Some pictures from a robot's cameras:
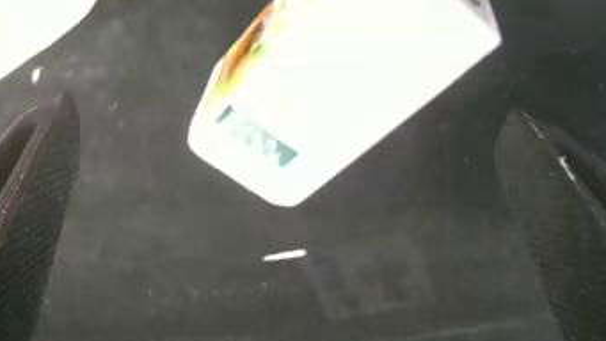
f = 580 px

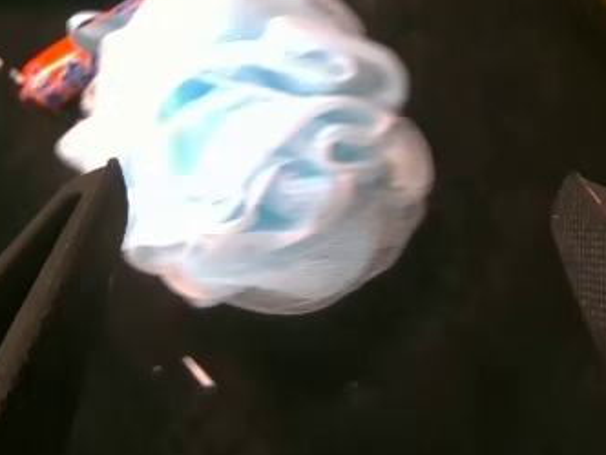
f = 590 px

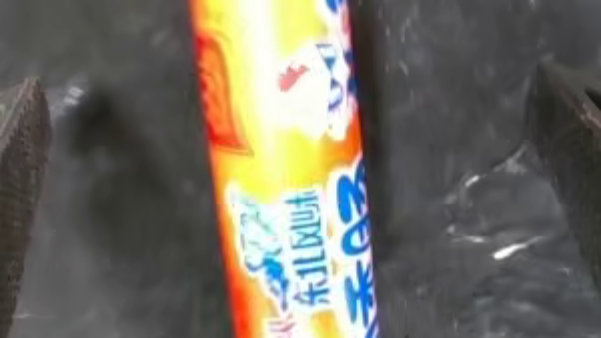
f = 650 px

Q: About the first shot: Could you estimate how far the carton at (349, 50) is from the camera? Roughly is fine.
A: 140 mm
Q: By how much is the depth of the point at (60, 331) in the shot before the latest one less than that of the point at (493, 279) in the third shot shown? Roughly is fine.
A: 55 mm
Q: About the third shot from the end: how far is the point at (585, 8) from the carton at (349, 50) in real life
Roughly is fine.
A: 77 mm
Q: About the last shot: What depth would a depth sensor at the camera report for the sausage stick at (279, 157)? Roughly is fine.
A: 112 mm
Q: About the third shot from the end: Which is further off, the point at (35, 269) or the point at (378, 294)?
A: the point at (378, 294)
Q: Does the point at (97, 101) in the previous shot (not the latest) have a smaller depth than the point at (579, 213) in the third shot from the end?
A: no
